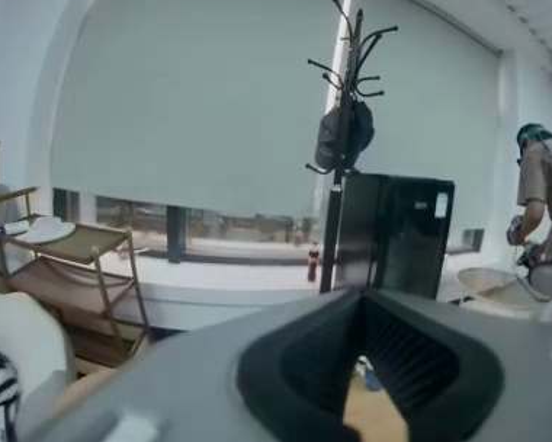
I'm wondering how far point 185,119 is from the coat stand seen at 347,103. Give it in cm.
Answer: They're about 84.3 centimetres apart.
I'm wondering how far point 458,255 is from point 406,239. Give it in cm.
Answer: They're about 141.9 centimetres apart.
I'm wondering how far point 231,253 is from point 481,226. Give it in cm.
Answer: They're about 205.0 centimetres apart.
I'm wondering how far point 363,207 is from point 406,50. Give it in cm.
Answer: They're about 117.8 centimetres apart.
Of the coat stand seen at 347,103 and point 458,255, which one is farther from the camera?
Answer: Point 458,255 is farther.
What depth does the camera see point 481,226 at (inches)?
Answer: Maybe 54.8 inches.
